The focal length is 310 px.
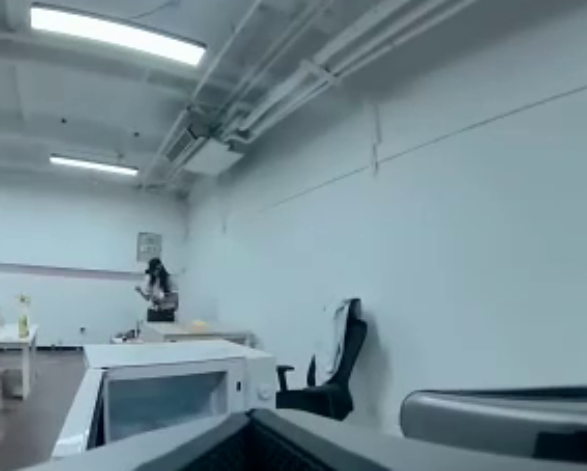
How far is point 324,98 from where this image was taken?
3.141 metres

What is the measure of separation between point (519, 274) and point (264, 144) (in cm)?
314.0

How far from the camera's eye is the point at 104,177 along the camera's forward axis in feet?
16.061

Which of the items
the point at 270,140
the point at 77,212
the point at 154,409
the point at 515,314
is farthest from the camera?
the point at 77,212

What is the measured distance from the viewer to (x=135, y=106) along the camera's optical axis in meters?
3.678

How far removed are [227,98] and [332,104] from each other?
1264 mm

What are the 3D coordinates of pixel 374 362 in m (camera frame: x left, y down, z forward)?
(-0.629, 0.941, 2.258)

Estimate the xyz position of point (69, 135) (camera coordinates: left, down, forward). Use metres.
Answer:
(3.224, -1.547, 3.818)

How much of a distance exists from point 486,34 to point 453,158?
93.5cm

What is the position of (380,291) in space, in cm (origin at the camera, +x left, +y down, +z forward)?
(-66.0, 41.4, 233.7)

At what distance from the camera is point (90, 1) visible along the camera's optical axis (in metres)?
2.131

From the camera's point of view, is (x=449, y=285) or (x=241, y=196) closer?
(x=449, y=285)

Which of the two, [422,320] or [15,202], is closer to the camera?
[422,320]

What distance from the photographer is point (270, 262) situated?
3.490 m

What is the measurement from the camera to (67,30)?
5.242 feet

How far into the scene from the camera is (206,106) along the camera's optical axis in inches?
140.04

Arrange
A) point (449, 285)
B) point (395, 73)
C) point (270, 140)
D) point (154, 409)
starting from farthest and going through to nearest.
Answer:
point (270, 140) → point (395, 73) → point (449, 285) → point (154, 409)

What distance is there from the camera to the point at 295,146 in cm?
340.8

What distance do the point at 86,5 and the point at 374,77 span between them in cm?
270.0

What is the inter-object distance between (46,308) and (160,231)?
2482mm

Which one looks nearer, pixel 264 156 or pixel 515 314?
pixel 515 314

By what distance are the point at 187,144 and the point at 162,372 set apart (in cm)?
358.2

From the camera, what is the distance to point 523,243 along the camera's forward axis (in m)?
1.634
